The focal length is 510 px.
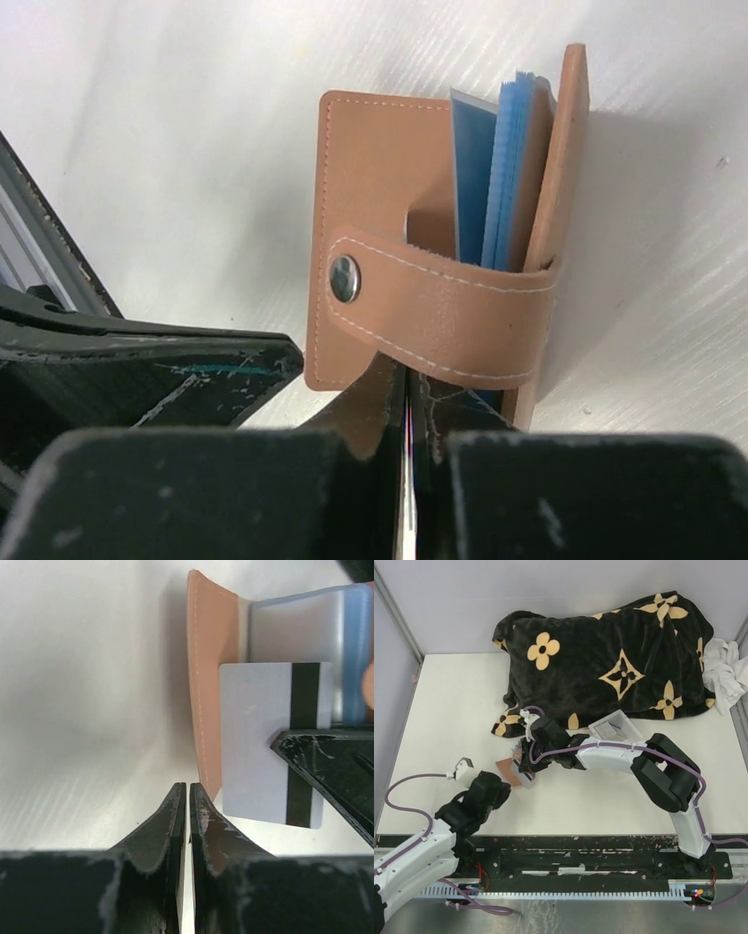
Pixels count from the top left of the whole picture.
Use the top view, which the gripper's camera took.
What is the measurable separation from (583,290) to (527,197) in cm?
5.7

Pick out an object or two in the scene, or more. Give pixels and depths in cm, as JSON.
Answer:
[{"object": "snap strap", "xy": [447, 310], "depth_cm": 9.8}]

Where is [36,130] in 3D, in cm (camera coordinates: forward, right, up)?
(35.4, -22.4, 10.0)

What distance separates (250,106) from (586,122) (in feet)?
0.502

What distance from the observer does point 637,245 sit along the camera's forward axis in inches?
5.79

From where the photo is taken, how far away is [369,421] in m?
0.081

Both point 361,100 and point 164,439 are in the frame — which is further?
point 361,100

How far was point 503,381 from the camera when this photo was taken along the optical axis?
0.100m

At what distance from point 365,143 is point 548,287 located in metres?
0.088

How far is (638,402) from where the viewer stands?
0.501ft

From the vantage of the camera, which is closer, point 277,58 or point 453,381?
point 453,381

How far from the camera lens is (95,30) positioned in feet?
0.978

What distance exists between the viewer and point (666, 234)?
0.466ft

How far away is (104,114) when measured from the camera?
0.305 m

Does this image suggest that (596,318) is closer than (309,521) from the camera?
No

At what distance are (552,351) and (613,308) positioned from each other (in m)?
0.025

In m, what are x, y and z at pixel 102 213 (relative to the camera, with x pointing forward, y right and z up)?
(0.321, -0.165, 0.041)

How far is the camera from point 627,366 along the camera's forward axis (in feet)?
0.503
